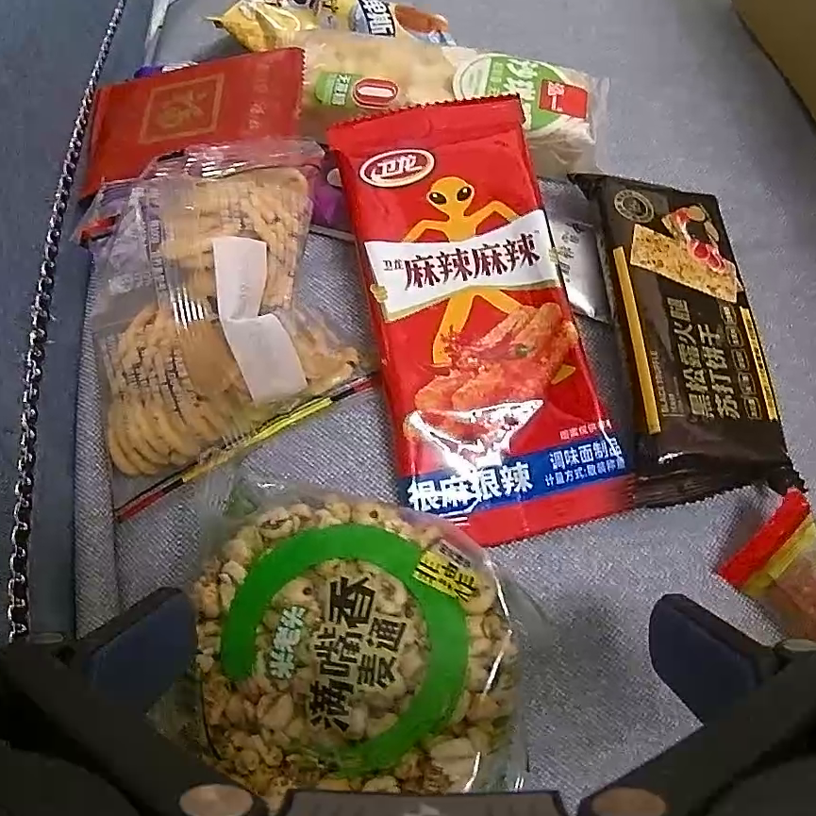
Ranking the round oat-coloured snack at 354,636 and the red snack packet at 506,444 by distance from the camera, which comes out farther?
the red snack packet
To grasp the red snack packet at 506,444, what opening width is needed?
about 2.1 inches
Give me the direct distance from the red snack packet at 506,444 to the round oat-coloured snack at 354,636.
about 2.7 inches
